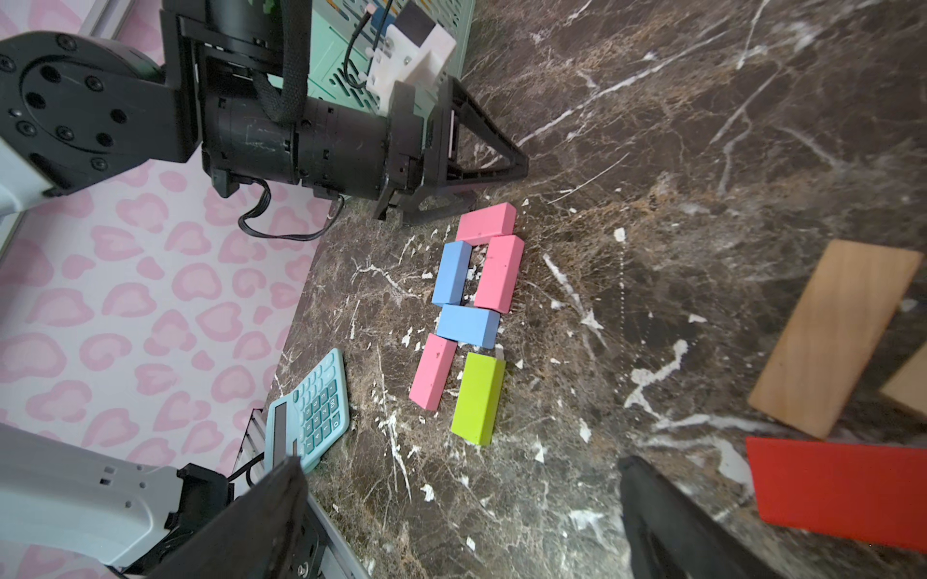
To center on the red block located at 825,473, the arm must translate right.
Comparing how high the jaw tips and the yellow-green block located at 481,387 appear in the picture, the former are lower.
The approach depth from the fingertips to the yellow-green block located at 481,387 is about 129 millimeters.
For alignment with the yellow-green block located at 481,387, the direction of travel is right.
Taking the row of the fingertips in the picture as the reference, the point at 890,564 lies below it.
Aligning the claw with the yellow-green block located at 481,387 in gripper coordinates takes 14 millimeters right and 85 millimeters down.
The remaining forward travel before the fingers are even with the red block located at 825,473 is 18 millimeters.
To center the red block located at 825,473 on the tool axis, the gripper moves 136 millimeters right and 24 millimeters down.
